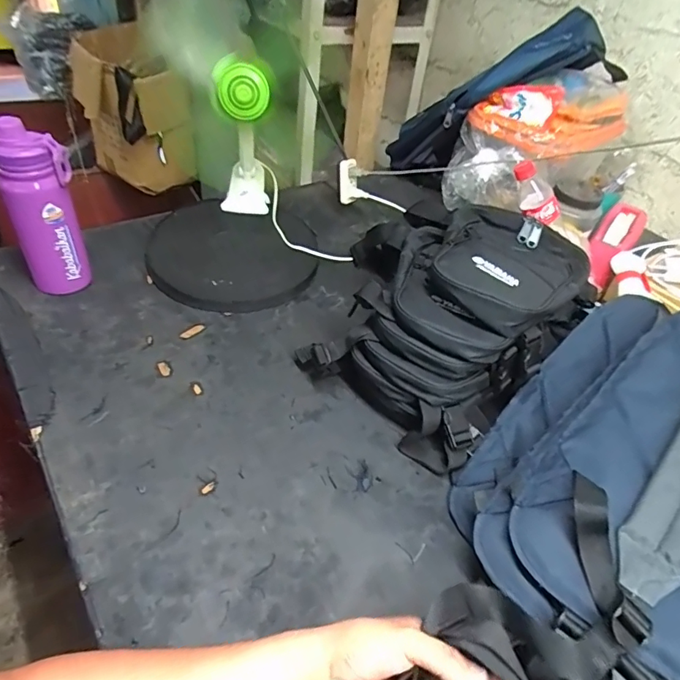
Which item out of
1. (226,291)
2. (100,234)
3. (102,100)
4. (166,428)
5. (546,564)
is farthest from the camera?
(102,100)

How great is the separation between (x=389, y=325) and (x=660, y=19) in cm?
97.3

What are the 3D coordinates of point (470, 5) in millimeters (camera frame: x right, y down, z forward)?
(351, -898, 1296)

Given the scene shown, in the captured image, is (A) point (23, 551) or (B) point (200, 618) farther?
(A) point (23, 551)

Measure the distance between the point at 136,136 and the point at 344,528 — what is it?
1.039 metres

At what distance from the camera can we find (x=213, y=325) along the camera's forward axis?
708mm

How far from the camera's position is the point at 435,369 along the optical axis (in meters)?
0.560

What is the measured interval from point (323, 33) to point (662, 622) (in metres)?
1.380

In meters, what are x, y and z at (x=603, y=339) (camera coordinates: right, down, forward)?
(0.357, -0.001, 0.655)

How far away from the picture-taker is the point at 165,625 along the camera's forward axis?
16.73 inches

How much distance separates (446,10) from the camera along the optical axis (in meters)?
1.362

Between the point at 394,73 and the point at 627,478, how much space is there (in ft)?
5.027

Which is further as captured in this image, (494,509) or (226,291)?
(226,291)

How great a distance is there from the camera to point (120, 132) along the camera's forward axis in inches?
45.30

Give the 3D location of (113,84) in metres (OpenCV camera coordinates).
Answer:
(-0.516, -0.582, 1.100)

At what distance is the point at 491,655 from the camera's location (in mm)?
324

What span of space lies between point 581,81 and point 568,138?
0.640 ft

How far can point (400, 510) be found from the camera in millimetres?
532

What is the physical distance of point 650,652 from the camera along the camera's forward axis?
37.8 cm

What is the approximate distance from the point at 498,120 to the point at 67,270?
2.505 ft

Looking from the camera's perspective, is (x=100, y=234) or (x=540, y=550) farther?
(x=100, y=234)

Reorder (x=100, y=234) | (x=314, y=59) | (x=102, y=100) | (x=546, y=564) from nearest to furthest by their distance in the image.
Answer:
(x=546, y=564), (x=100, y=234), (x=102, y=100), (x=314, y=59)

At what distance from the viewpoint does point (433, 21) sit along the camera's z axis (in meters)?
1.378
